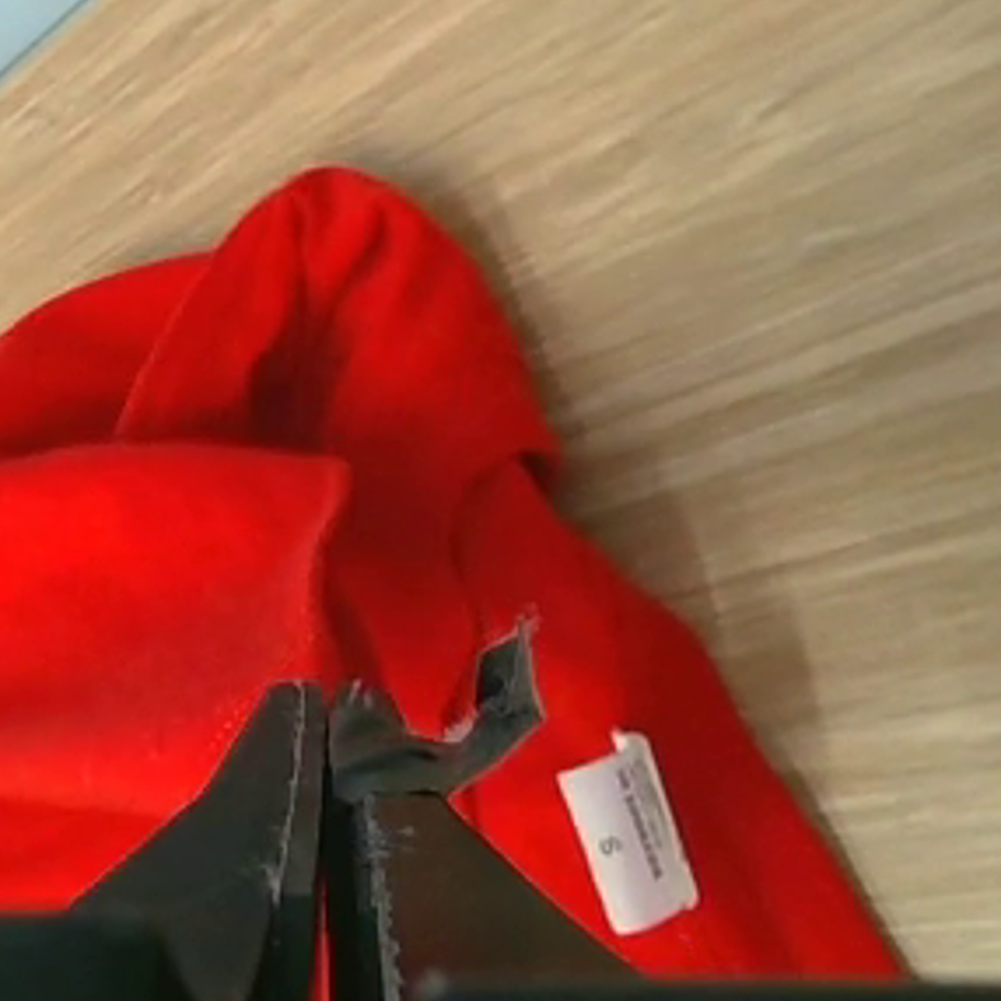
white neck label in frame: Y
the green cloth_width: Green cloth not found
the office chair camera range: Not in view
